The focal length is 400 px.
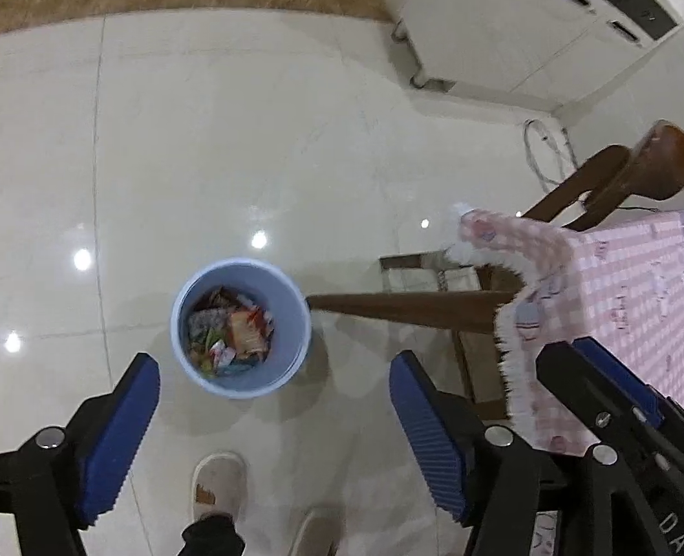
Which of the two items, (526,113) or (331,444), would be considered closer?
(331,444)

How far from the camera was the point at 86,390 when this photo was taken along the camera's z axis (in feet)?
2.338

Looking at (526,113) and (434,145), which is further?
(526,113)

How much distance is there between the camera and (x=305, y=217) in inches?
38.80

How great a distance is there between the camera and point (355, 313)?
2.632 ft

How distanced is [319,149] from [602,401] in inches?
40.16

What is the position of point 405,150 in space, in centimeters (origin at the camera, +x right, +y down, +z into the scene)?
(19.8, -38.1, 115.7)

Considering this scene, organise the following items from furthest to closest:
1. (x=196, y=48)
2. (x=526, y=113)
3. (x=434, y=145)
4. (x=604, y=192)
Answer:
(x=526, y=113) → (x=434, y=145) → (x=196, y=48) → (x=604, y=192)

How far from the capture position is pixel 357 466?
36.36 inches

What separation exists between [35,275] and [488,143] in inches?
57.35

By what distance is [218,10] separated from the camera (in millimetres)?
1016

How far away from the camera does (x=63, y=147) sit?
77.2cm

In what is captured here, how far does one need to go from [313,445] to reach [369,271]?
1.487 feet

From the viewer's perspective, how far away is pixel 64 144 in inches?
30.49

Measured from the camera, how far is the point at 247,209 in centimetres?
93.0

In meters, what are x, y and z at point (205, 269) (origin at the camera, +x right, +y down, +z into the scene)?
(-0.223, -0.013, 0.631)

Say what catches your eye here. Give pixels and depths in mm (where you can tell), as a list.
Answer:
- brown wooden chair [613,179]: 429 mm
- pink checked cloth [659,310]
- pale blue trash bin [241,336]: 806 mm

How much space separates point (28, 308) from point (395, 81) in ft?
4.145
